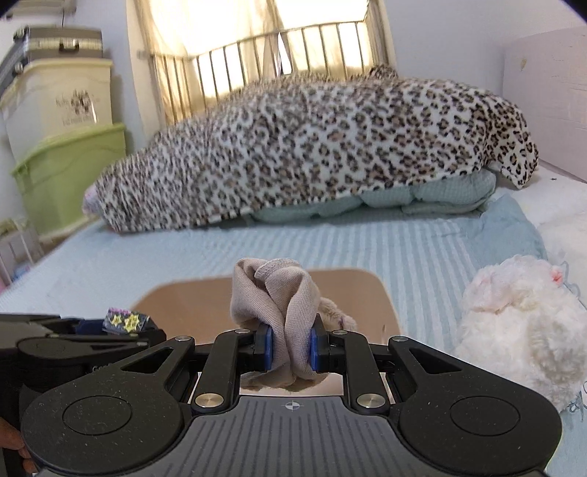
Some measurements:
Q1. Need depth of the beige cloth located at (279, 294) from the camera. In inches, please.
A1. Roughly 4.8 inches.

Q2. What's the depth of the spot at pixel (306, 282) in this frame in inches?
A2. Roughly 4.8 inches.

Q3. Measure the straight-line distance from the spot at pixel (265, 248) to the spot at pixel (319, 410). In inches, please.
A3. Roughly 23.0 inches.

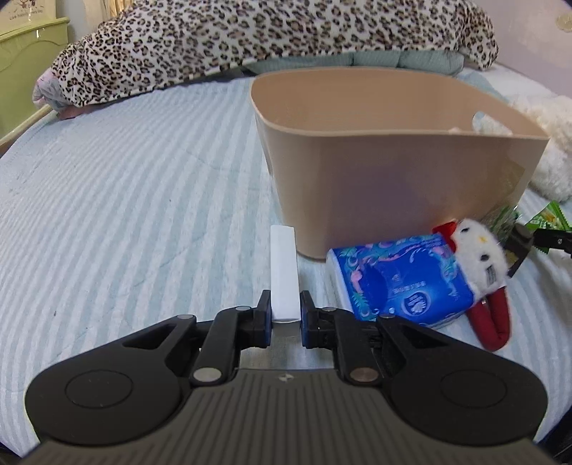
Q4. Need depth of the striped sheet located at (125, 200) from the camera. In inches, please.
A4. Roughly 11.1 inches.

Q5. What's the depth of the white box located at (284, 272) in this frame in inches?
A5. Roughly 5.4 inches.

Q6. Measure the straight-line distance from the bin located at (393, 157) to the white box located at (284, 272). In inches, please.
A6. Roughly 3.5 inches.

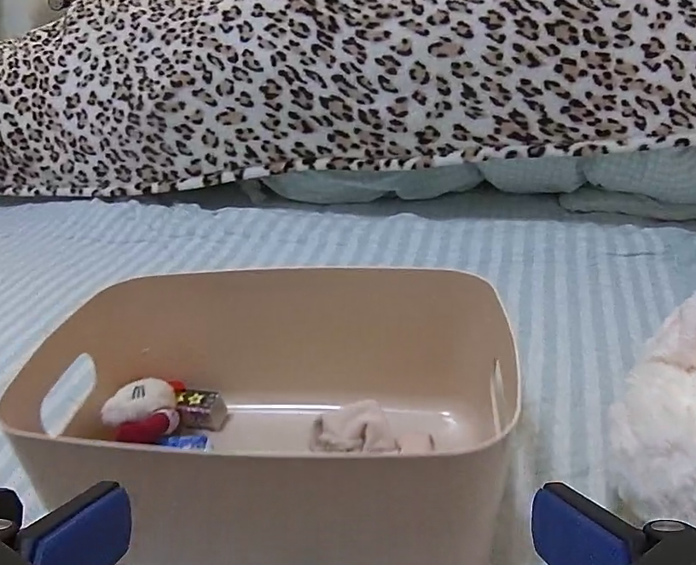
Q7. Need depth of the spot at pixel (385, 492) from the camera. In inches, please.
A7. Roughly 11.2 inches.

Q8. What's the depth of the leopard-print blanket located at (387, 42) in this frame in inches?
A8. Roughly 29.9 inches.

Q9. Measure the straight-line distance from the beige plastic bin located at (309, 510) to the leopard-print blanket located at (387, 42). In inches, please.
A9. Roughly 24.7 inches.

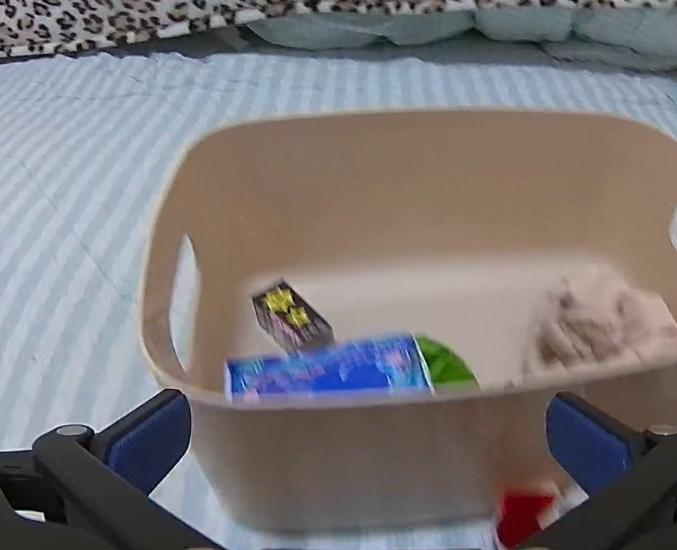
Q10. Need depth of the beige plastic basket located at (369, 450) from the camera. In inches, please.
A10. Roughly 7.2 inches.

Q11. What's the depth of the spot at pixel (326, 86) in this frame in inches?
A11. Roughly 24.3 inches.

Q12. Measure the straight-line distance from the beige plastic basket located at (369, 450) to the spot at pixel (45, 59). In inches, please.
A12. Roughly 29.0 inches.

